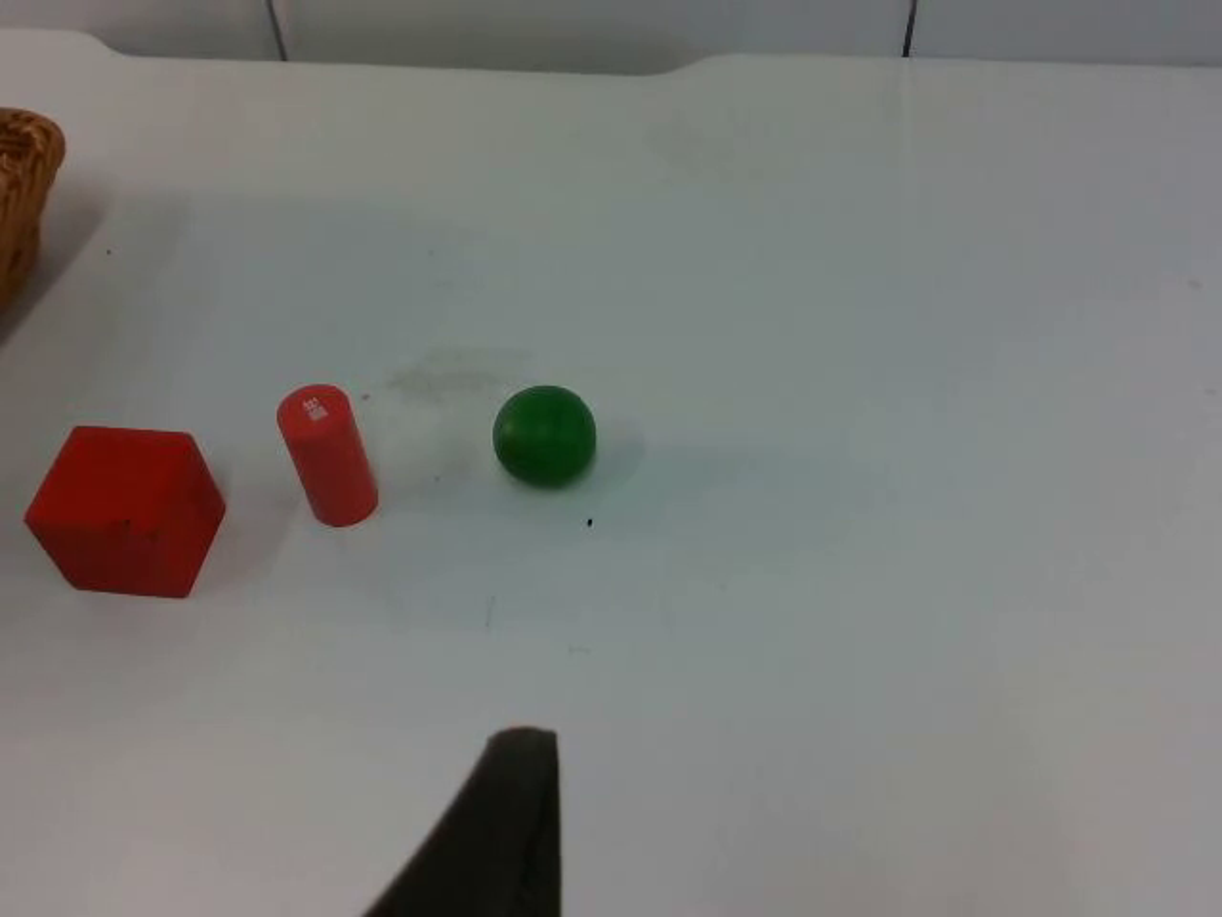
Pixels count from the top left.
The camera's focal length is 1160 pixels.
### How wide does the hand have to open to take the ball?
I'd put it at 4.3 cm.

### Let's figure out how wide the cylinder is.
2.8 cm, roughly.

